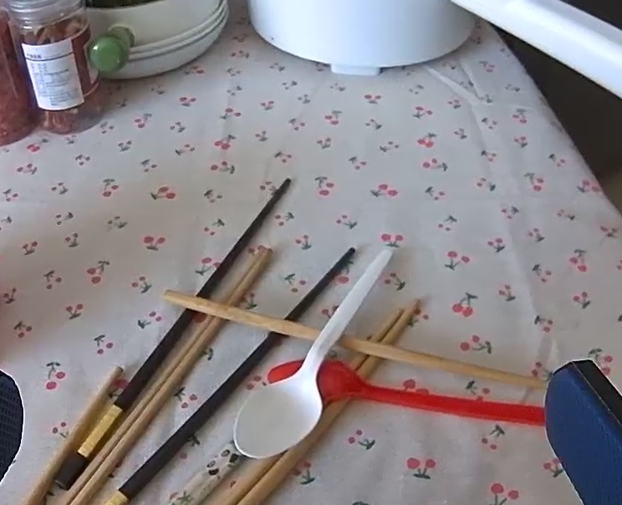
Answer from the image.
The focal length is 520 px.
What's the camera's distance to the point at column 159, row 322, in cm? 34.7
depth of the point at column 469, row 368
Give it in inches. 12.3
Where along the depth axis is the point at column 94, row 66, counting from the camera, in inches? 17.2
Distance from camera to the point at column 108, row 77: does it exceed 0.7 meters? No.
